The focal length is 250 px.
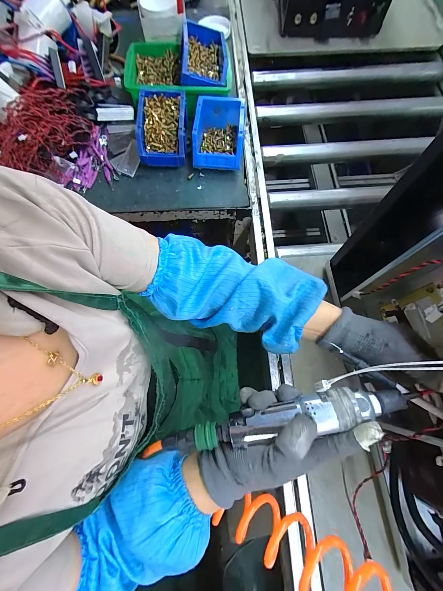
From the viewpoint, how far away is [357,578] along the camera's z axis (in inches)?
8.54

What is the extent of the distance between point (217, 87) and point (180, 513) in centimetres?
76.8

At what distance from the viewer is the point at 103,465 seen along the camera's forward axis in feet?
0.725

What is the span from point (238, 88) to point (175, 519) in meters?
0.930

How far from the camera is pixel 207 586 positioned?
91.6 cm

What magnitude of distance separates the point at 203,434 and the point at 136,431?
0.071 metres

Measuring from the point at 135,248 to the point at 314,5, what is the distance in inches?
40.11

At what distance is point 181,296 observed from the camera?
290 millimetres

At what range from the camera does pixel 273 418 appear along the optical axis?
0.836 feet

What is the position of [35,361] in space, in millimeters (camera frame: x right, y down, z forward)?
(-143, 51, 190)

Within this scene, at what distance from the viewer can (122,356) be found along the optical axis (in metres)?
0.258

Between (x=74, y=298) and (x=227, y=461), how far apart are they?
8.46 inches

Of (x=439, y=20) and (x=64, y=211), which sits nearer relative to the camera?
(x=64, y=211)

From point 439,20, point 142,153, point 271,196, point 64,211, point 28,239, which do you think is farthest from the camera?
point 439,20

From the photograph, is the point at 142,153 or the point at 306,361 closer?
the point at 306,361

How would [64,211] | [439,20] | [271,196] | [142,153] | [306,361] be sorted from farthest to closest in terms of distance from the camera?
[439,20] > [271,196] > [142,153] > [306,361] > [64,211]

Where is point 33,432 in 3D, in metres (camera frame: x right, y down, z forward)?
(-0.139, 0.102, 0.183)

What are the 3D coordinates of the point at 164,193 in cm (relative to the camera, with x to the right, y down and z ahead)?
(-13.2, -23.6, 57.1)

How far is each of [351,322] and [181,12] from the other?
0.802 metres

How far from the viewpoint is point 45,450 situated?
188 mm

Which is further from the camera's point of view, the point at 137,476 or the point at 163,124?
the point at 163,124

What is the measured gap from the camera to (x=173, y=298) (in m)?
0.290

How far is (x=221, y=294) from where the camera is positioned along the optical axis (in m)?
0.317
